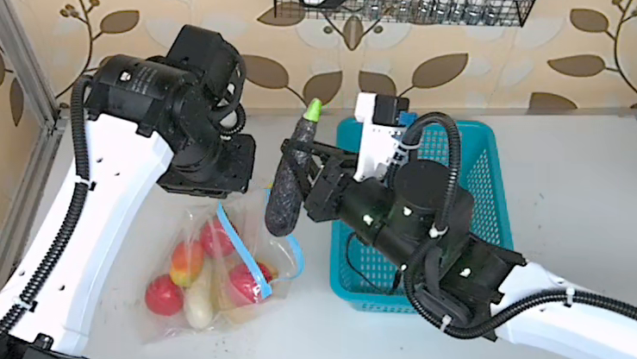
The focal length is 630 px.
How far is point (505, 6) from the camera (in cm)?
88.3
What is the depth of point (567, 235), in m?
1.053
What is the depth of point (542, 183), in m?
1.139
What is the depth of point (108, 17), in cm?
109.6
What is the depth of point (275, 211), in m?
0.717
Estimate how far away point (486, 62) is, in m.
1.174
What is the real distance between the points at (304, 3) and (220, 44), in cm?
32.2
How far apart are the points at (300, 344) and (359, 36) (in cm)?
54.1
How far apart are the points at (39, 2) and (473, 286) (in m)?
0.885
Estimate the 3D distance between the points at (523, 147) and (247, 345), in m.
0.641
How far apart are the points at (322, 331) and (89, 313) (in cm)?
53.1
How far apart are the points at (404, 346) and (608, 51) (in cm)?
66.2
